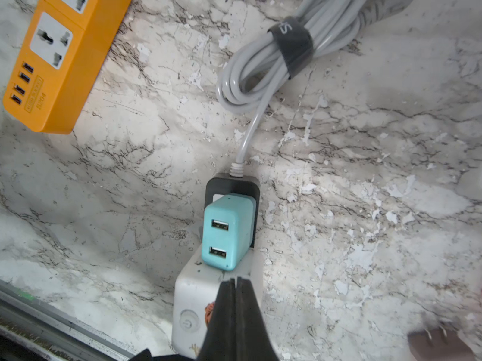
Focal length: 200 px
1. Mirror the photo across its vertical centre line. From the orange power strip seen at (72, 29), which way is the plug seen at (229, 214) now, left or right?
Left.
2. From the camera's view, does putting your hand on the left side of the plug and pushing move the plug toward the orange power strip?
No.
